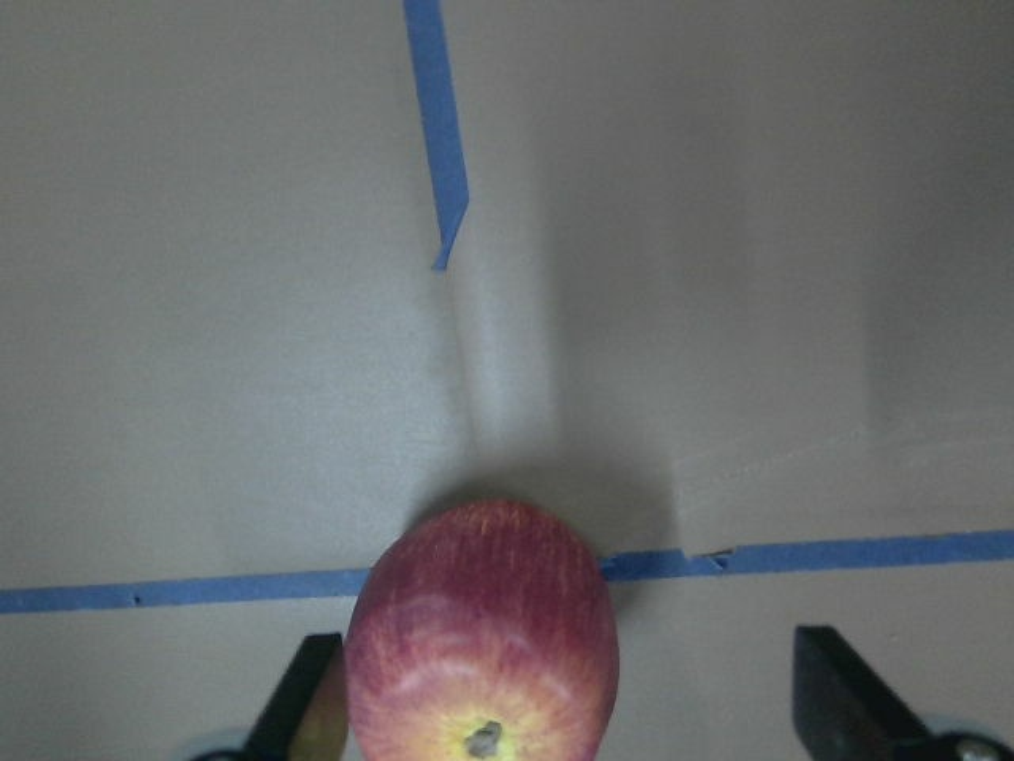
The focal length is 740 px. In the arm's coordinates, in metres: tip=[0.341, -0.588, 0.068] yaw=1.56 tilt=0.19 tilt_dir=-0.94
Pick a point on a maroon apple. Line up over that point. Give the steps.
Maroon apple: pixel (484, 653)
Spot straight below the gripper: (574, 577)
Offset right in the picture ~ -0.020 m
Offset up in the picture ~ -0.010 m
Picture right, in the arm's axes = (cos(yaw), sin(yaw)) = (cos(1.56), sin(1.56)) = (0.011, 1.000)
Picture up, in the arm's axes = (-sin(yaw), cos(yaw)) = (-1.000, 0.011)
Move = offset right * picture right + offset up * picture up = -0.020 * (0.011, 1.000) + (-0.010) * (-1.000, 0.011) = (0.010, -0.020) m
New position = tip + move = (0.341, -0.588) + (0.010, -0.020) = (0.351, -0.608) m
Length of the move = sqrt(0.010**2 + (-0.020)**2) = 0.022 m
Already lined up (within 0.02 m)? 0.022 >= 0.02, so no
